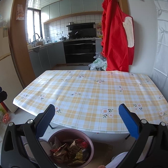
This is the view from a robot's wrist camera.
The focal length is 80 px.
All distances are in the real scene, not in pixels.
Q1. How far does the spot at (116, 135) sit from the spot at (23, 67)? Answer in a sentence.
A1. My estimate is 167.3 cm.

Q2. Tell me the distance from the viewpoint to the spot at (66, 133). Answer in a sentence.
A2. The spot at (66, 133) sits about 42.2 cm away.

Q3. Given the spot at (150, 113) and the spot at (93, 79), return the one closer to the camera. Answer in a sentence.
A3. The spot at (150, 113) is closest.

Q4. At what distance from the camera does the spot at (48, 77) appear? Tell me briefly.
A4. Maybe 76.4 cm.

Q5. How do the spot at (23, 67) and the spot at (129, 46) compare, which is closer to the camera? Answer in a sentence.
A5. The spot at (129, 46) is closer.

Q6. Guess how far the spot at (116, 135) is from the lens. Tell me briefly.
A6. Approximately 65.3 cm.

